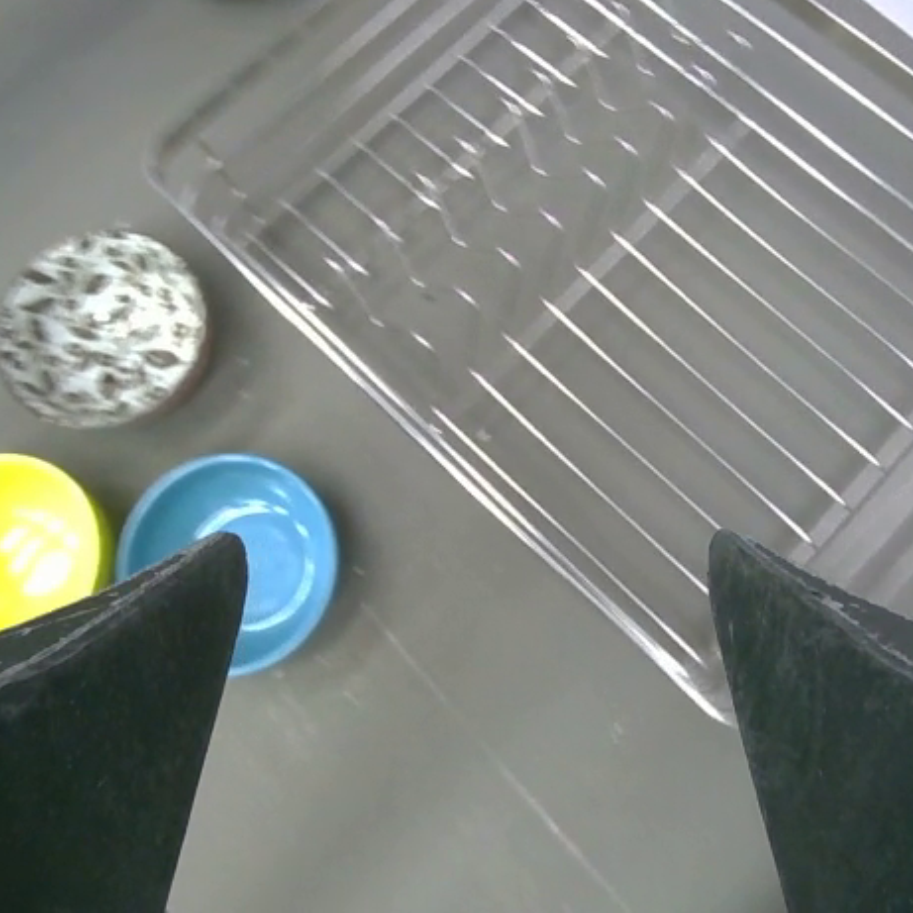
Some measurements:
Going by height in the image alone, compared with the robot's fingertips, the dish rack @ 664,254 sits higher.
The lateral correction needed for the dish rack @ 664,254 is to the right.
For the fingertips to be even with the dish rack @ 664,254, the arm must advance 32.0 centimetres.
